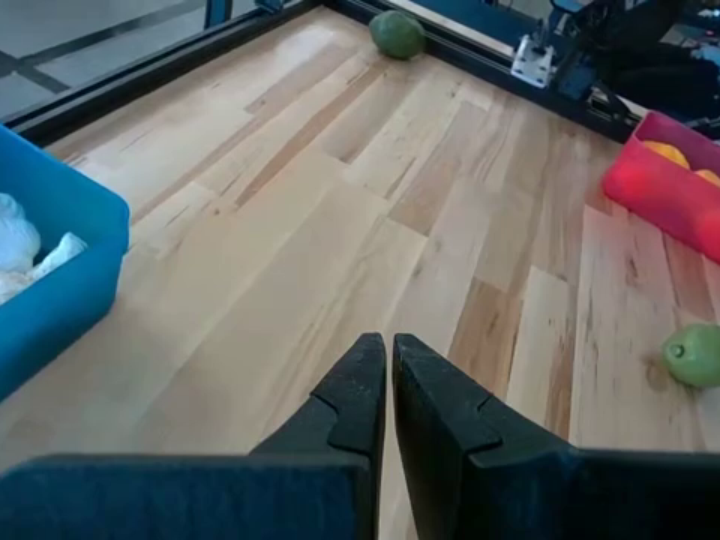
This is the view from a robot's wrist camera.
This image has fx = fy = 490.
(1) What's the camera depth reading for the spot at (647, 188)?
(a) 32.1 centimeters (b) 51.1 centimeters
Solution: (b)
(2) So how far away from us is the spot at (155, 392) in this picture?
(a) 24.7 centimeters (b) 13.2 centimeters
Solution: (a)
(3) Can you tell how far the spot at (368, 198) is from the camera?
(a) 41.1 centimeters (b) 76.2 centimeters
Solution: (a)
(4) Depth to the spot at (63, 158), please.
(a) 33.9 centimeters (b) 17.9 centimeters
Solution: (a)
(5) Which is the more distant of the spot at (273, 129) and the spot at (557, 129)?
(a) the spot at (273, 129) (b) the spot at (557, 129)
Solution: (b)
